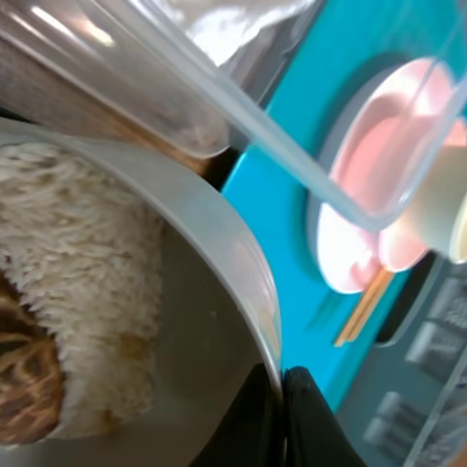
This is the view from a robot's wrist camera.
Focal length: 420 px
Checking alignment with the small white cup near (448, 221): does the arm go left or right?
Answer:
right
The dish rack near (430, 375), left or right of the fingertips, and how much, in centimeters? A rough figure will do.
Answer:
16 cm right
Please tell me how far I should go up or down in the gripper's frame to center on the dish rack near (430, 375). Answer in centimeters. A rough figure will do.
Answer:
25 cm down
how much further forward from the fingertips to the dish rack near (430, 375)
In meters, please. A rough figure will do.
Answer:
~0.26 m
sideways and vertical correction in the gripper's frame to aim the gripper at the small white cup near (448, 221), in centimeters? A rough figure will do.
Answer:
10 cm right and 3 cm down
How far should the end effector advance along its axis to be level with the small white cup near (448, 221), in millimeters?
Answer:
~160 mm
